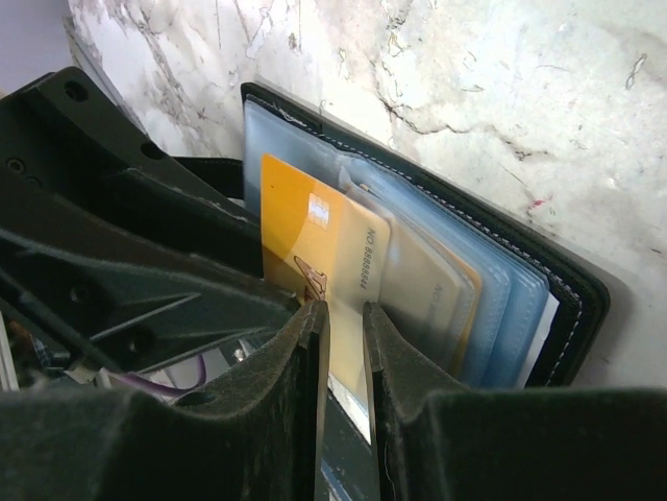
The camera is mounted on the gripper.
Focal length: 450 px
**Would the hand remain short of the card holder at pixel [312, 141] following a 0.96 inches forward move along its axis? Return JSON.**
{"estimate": true}

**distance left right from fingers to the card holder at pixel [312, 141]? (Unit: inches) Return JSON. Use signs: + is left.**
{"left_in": 0.4}

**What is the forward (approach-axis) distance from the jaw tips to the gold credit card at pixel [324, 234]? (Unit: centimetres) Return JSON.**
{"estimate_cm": 1.9}

